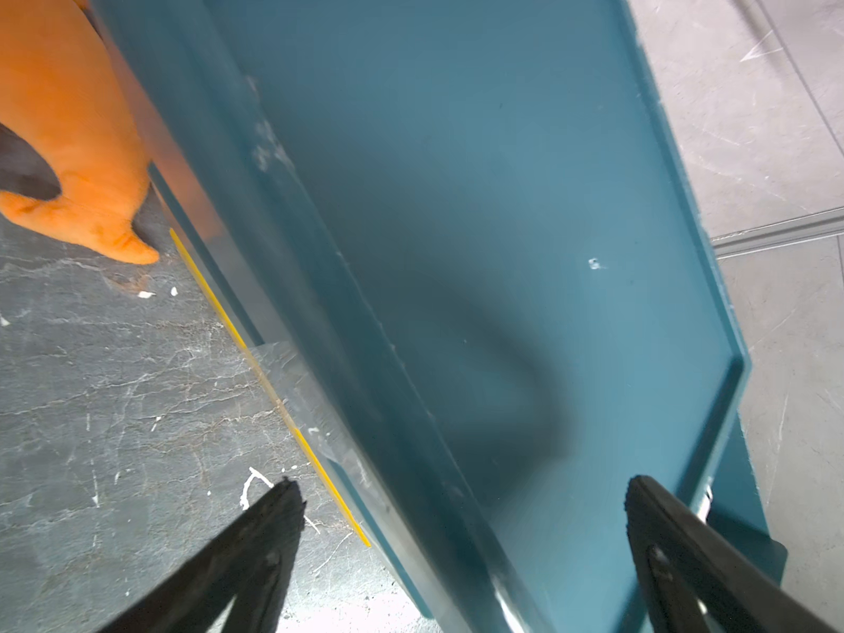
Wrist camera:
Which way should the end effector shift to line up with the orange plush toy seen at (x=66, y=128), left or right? left
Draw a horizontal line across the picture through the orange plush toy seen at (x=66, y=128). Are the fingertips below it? yes
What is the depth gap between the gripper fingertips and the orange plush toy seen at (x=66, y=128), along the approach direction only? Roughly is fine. 6 in
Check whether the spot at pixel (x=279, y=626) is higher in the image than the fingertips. no
